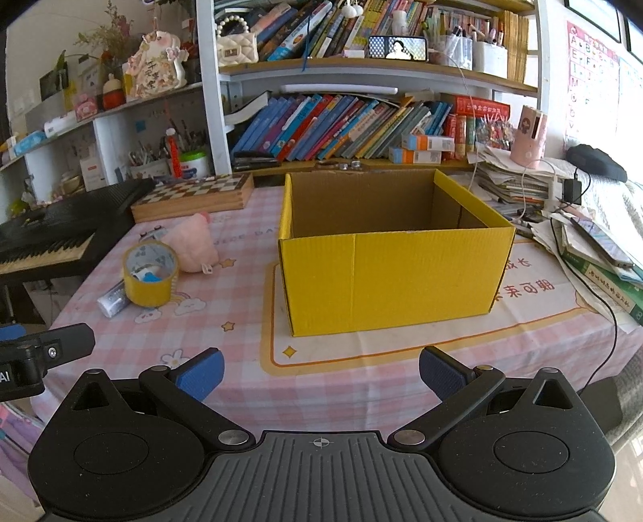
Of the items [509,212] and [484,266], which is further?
[509,212]

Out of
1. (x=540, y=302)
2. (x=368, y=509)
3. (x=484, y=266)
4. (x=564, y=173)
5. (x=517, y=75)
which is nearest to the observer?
(x=368, y=509)

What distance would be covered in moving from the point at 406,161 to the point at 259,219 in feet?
1.472

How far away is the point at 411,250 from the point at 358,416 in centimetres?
17.7

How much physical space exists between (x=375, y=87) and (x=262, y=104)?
0.984 ft

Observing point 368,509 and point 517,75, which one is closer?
point 368,509

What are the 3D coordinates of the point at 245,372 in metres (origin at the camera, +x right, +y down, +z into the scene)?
(-0.076, 0.093, 0.278)

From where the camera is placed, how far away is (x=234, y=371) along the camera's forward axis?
0.914 ft

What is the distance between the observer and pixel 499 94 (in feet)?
2.693

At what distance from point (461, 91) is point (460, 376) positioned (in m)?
1.037

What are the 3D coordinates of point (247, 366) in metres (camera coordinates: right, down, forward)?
(-0.076, 0.088, 0.285)

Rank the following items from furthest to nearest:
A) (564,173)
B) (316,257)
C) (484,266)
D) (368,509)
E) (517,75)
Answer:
(517,75)
(564,173)
(484,266)
(316,257)
(368,509)

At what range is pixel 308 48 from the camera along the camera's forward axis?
2.015 ft

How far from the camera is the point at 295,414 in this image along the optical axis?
28.3 cm

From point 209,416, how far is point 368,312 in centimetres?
24.9

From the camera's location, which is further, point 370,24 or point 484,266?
point 370,24

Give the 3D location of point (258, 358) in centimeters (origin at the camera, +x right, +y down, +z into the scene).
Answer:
(-6.6, 8.2, 29.3)

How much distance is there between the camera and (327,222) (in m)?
0.466

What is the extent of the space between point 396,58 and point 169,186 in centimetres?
67.2

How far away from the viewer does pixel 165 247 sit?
0.382 metres

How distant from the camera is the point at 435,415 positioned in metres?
0.063

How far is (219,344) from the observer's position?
0.309 m

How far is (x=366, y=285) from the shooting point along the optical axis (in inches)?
11.09
